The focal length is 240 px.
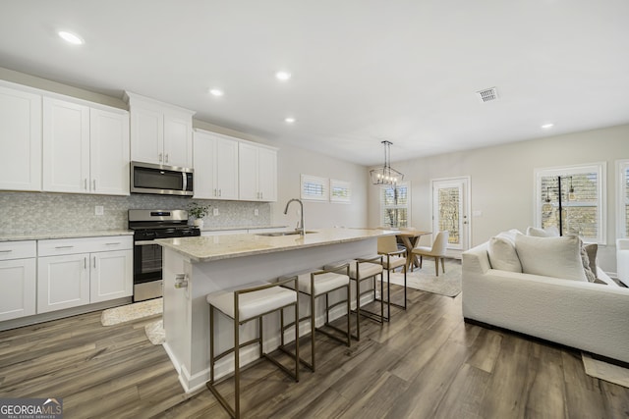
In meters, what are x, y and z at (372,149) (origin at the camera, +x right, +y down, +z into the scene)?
(1.40, -1.43, 5.70)

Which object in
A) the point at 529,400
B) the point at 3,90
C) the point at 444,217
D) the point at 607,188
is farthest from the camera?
the point at 444,217

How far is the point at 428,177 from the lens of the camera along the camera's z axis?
6285 mm

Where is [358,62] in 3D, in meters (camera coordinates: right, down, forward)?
(0.45, -1.50, 2.43)

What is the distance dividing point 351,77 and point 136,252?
131 inches

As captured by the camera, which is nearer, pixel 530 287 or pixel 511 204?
pixel 530 287

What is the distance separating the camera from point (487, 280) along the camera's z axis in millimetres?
2344

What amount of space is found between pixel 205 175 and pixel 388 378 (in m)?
3.53

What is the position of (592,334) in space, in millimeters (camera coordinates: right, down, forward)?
(2169, 975, 1864)

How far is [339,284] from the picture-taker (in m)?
1.99

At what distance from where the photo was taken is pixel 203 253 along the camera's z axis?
1384 millimetres

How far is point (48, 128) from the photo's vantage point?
2.62 meters

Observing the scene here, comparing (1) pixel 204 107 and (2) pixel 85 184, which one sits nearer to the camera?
(2) pixel 85 184

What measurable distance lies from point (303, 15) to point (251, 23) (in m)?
0.44

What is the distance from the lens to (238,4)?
5.79 ft

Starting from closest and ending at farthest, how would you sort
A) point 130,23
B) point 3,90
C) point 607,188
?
point 130,23, point 3,90, point 607,188

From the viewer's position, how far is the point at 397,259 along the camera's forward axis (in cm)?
300

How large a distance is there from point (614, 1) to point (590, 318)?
7.73 ft

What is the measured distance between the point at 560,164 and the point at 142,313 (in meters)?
7.25

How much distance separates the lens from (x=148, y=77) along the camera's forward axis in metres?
2.68

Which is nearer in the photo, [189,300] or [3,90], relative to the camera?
[189,300]

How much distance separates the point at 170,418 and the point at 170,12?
275cm

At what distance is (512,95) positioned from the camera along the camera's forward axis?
3.07m
